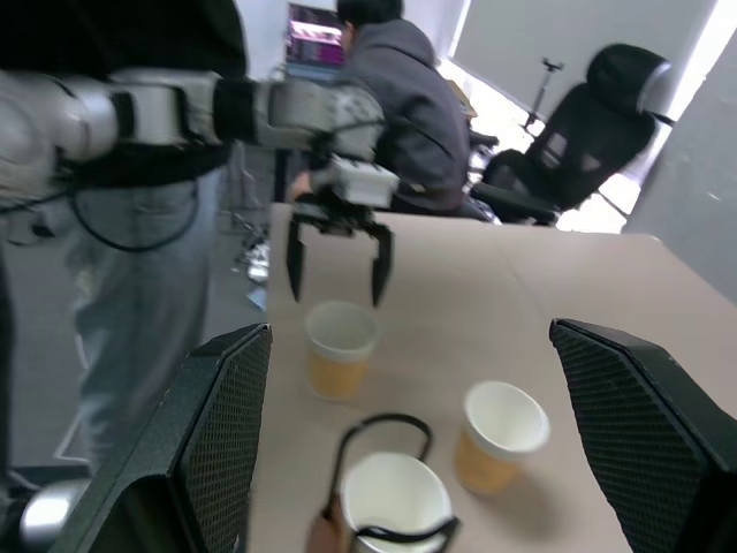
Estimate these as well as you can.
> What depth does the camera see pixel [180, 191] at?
Approximately 61.9 cm
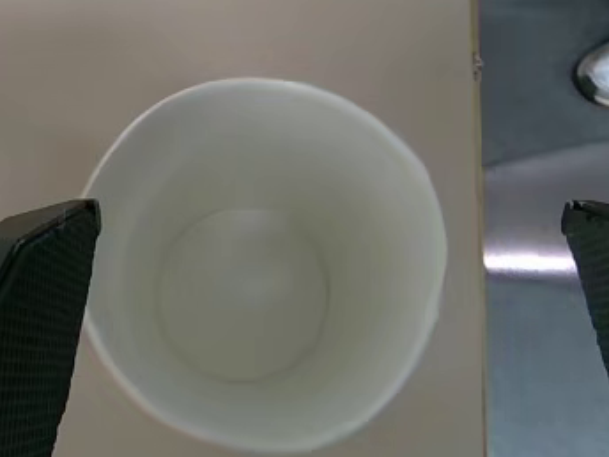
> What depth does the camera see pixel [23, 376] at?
Approximately 7.4 cm
